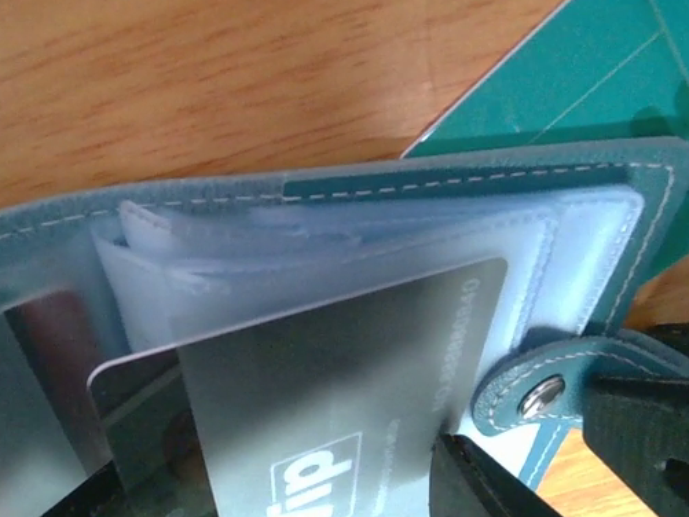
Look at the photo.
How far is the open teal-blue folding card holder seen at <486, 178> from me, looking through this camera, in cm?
It's roughly 7.5 cm from the lens.
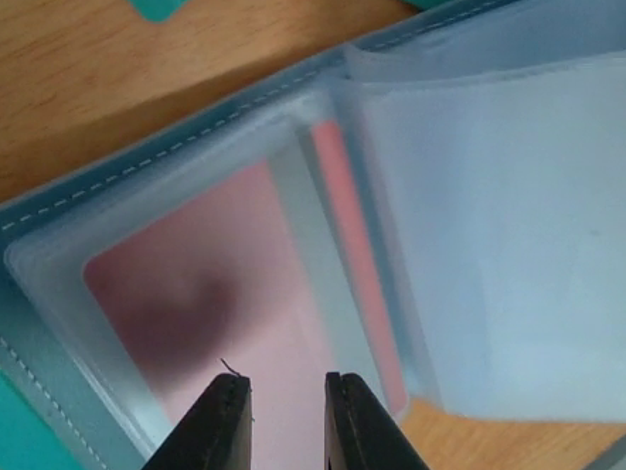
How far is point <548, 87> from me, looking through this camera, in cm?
It's roughly 8.6 cm from the lens.
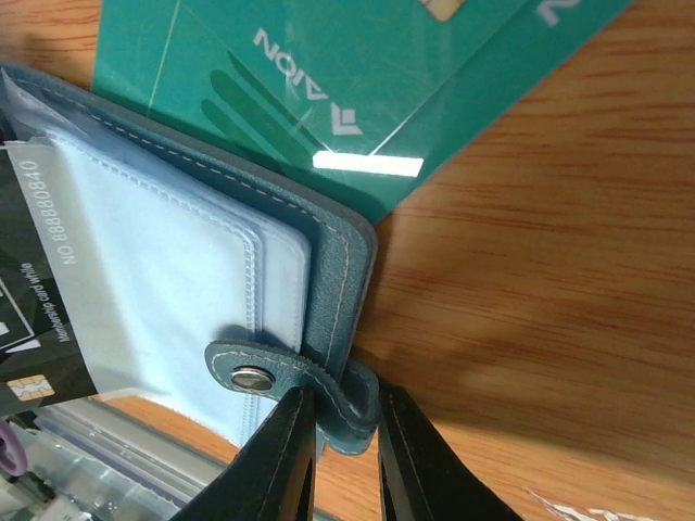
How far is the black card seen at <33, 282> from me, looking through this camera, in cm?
It's roughly 9.9 cm from the lens.
